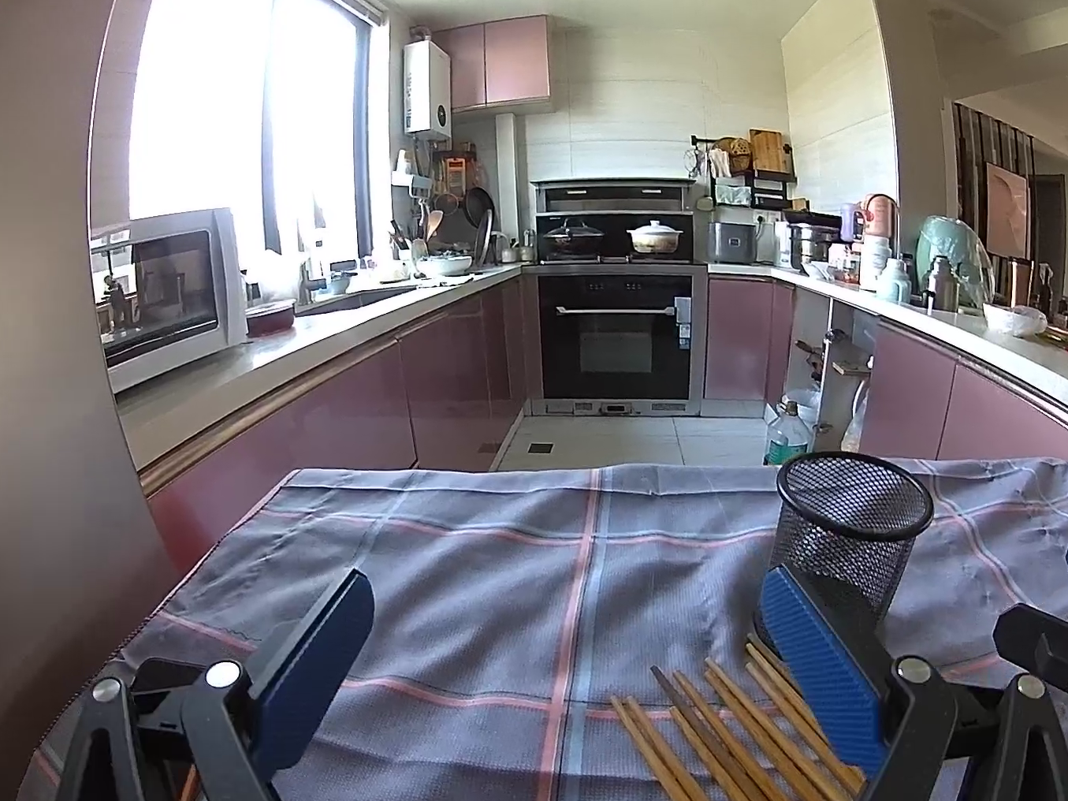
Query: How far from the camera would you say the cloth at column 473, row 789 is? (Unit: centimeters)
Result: It's 16.7 centimeters away.
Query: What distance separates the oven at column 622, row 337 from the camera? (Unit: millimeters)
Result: Roughly 2429 millimeters.
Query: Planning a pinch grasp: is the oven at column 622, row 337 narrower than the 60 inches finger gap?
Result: yes
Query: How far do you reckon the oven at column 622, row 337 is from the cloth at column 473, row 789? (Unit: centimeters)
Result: 237.2 centimeters
